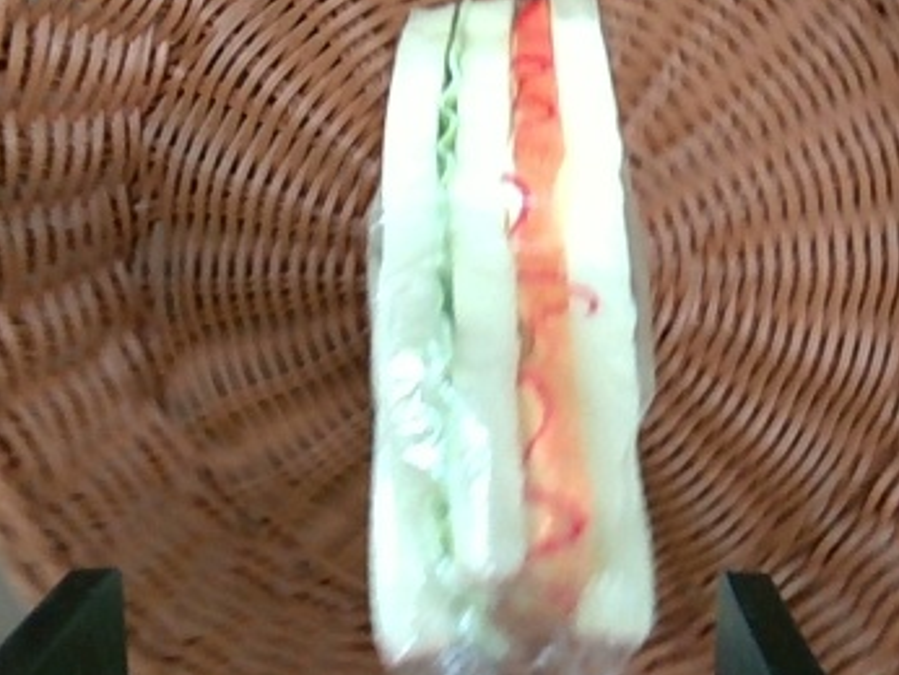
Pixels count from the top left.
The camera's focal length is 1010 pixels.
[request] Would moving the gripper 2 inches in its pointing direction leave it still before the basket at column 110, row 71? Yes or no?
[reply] Yes
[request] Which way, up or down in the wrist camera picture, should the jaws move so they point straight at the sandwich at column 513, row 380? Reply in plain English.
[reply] Seen from the hand camera, aiming at the sandwich at column 513, row 380 calls for a shift up.
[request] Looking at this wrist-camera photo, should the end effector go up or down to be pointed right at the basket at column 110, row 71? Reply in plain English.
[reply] In the camera picture, the jaws need to travel toward the basket at column 110, row 71 by going up.
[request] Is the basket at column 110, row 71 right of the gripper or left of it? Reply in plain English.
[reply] With the gripper as reference, the basket at column 110, row 71 sits to the left.
